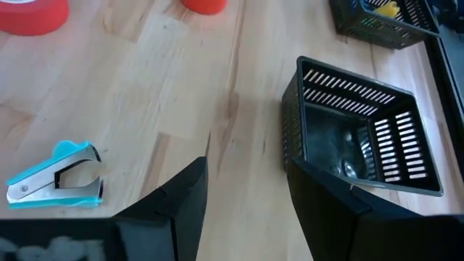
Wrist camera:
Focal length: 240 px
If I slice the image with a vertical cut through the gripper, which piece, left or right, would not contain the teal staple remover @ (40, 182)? right
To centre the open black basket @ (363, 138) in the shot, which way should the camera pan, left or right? right
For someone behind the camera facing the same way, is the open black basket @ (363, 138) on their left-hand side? no
